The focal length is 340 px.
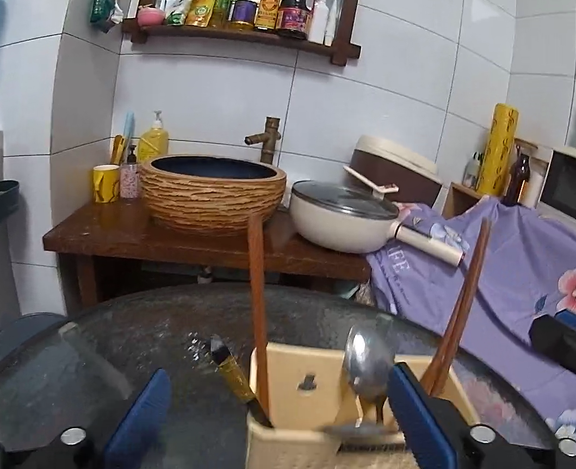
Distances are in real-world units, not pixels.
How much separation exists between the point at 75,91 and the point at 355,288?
0.884m

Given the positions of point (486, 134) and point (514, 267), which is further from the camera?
point (486, 134)

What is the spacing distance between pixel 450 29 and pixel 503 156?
0.532 metres

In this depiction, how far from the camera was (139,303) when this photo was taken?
18.61 inches

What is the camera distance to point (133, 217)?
2.690 feet

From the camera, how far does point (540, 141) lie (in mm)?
936

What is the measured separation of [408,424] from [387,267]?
2.394 ft

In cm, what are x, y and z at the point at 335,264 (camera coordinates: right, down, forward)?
(10.8, 6.7, 75.4)

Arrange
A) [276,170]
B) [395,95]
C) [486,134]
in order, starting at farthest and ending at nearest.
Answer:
[486,134]
[395,95]
[276,170]

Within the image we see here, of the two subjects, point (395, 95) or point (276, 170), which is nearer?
point (276, 170)

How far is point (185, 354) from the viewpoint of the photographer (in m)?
0.391

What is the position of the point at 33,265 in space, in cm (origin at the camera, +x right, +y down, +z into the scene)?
(-68.3, 5.8, 70.5)

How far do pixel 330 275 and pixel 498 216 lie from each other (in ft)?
2.054

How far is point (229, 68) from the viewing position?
0.986 m

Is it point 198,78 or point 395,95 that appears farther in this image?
point 395,95

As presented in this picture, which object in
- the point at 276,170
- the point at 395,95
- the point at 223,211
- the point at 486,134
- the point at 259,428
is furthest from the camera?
the point at 486,134

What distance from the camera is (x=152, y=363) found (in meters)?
0.363

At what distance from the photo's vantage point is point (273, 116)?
1064 mm

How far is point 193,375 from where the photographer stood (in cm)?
35.9

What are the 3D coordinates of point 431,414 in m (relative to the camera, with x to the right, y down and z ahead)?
(0.041, 0.050, 0.078)

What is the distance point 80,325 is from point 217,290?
240 millimetres

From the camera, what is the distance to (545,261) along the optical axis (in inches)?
27.93

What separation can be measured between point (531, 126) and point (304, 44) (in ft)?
2.893
